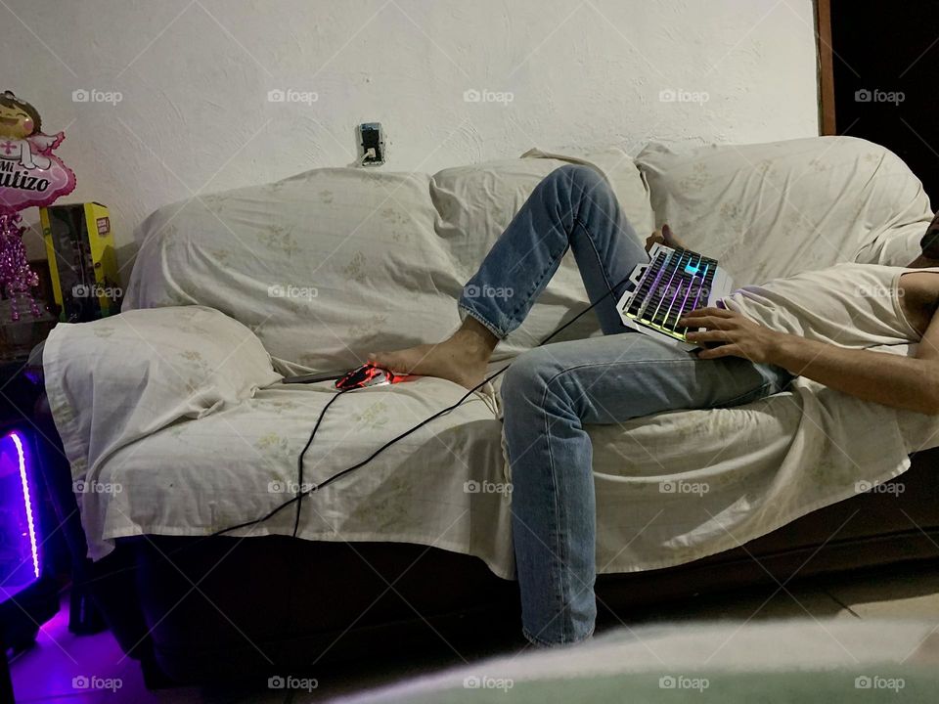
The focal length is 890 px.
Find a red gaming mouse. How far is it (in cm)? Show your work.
Location: (367, 377)
Endpoints: (336, 380), (402, 375)
Size in pixels = sqrt((402 - 336)^2 + (380 - 375)^2) = 66 px
True size: about 12.2 cm
Depth = focal length * true size / size in pixels = 890 * 12.2 / 66 = 164.5 cm
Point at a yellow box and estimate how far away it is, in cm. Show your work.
Location: (81, 260)
Endpoints: (70, 204), (94, 319)
Size in pixels = sqrt((94 - 70)^2 + (319 - 204)^2) = 117 px
True size: about 25.5 cm
Depth = focal length * true size / size in pixels = 890 * 25.5 / 117 = 194.0 cm
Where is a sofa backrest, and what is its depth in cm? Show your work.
Location: (447, 225)
Endpoints: (130, 284), (922, 196)
Size in pixels = sqrt((922 - 130)^2 + (284 - 196)^2) = 797 px
True size: about 171.6 cm
Depth = focal length * true size / size in pixels = 890 * 171.6 / 797 = 191.6 cm
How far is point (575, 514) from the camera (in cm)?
135.6
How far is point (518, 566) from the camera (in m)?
1.385
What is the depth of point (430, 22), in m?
2.122
